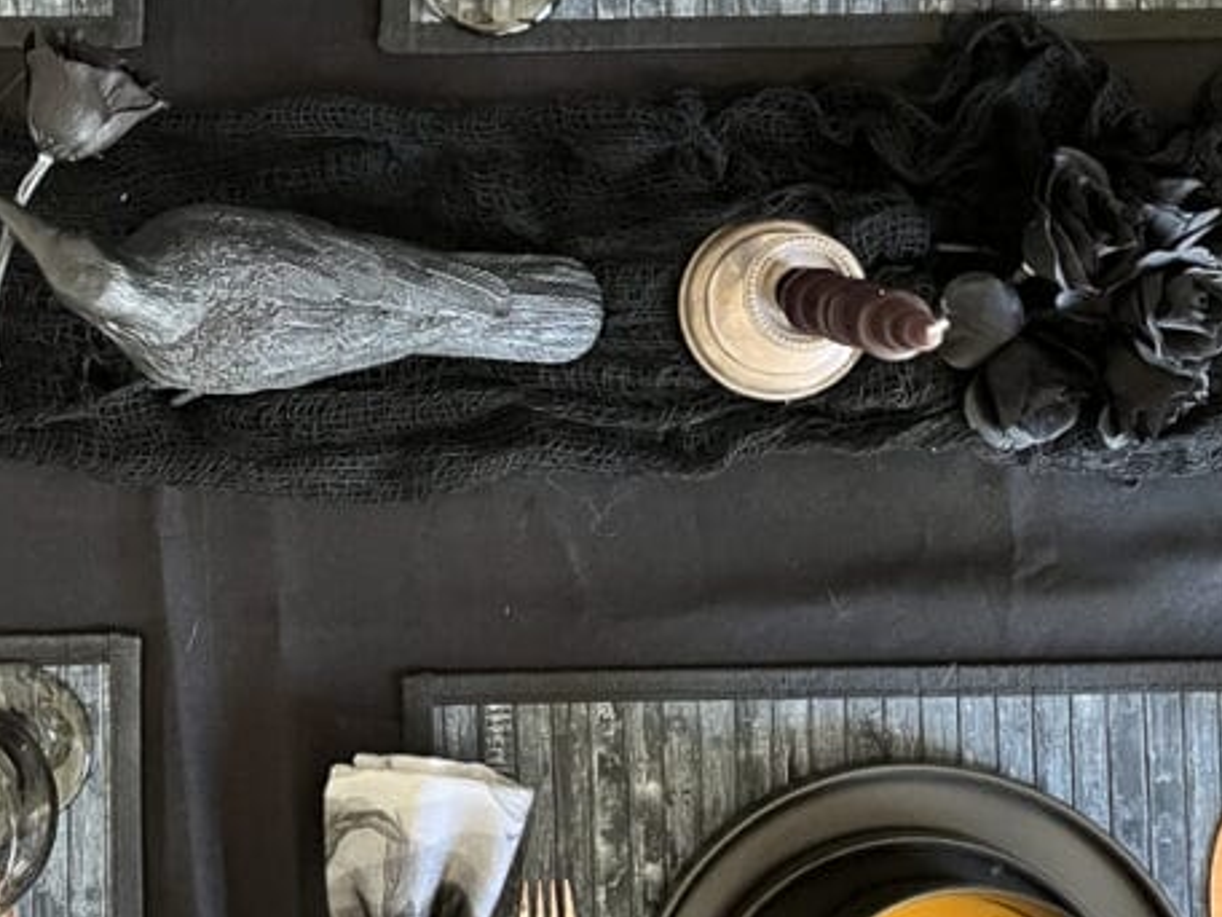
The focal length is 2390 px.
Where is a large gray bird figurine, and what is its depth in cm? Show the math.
Pixel: (304, 298)
Edges: (38, 272), (598, 320)
Size in pixels = sqrt((598 - 38)^2 + (320 - 272)^2) = 562 px
True size ≈ 23.0 cm
Depth = focal length * true size / size in pixels = 2390 * 23.0 / 562 = 97.8 cm
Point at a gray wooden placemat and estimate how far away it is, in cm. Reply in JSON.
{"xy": [1137, 789], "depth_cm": 105.1}
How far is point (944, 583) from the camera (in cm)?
105.9
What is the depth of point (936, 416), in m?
1.034
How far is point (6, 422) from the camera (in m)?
1.046
